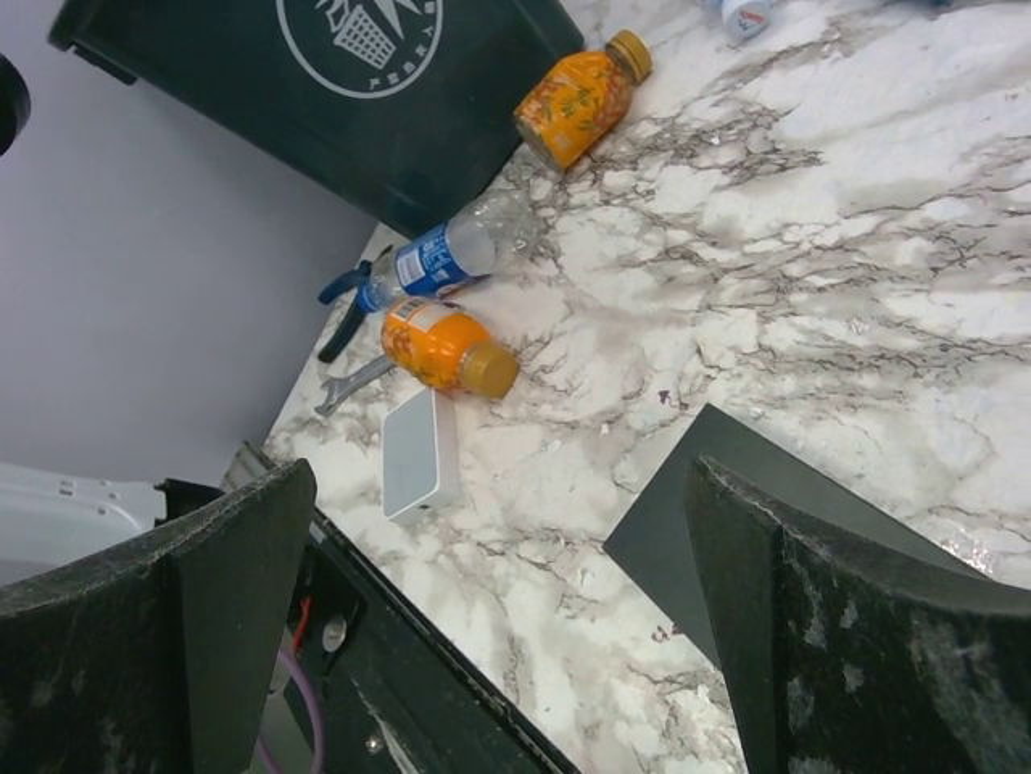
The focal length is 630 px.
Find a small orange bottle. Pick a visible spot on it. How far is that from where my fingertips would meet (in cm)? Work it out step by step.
Where the fingertips would meet: at (495, 474), depth ≈ 14.9 cm
Small orange bottle: at (430, 337), depth ≈ 48.8 cm
Ahead = object depth − fingertip depth = 48.8 − 14.9 = 33.9 cm
Right of the fingertips ≈ -6.3 cm
Down from the fingertips ≈ -6.1 cm
Distance = √(ahead² + right² + down²) = √(33.9² + (-6.3)² + (-6.1)²) = 35.0 cm
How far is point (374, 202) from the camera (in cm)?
58.7
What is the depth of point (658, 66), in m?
0.528
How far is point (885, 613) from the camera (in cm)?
6.6
